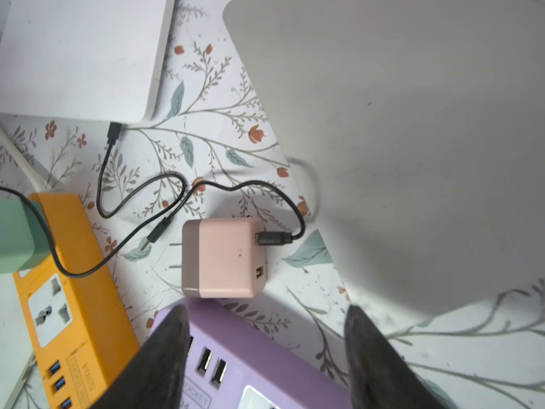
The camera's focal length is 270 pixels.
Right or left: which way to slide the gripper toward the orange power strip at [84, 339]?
Left

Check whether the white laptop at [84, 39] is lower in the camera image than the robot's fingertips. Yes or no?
No

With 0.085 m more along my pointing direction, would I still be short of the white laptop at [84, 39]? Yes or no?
Yes

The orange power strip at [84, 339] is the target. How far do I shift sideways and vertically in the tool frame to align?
115 mm to the left, then 79 mm down

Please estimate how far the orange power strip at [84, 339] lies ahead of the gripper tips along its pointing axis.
Around 45 mm

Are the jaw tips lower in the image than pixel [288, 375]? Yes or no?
No

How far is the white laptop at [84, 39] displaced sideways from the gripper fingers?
163 mm to the left

